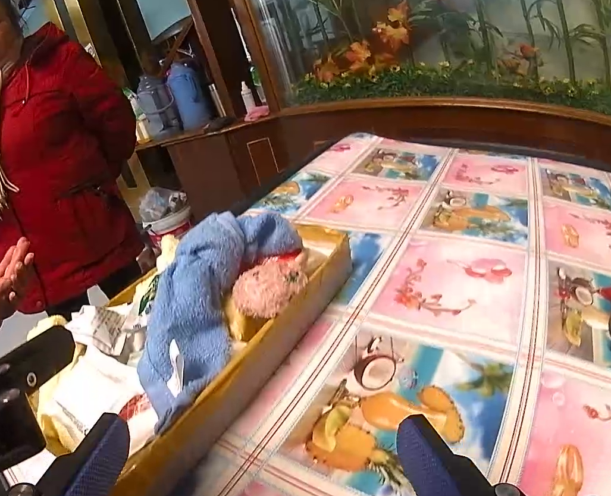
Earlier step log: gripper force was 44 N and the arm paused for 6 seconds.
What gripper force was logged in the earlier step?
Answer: 44 N
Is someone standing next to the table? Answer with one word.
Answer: Yes
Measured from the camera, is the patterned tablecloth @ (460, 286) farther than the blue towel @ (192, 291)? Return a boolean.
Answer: true
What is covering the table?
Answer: The table is covered with a checked cloth printed with fruit, flowers and beach scenes.
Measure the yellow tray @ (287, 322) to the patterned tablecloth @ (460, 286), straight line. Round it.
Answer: 6 inches or so.
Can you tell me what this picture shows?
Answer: A shallow yellowish box holding a blue fuzzy cloth and other items sits on a table with a colorful printed cover, with a person in red standing nearby and a planted, aquarium-like display behind.
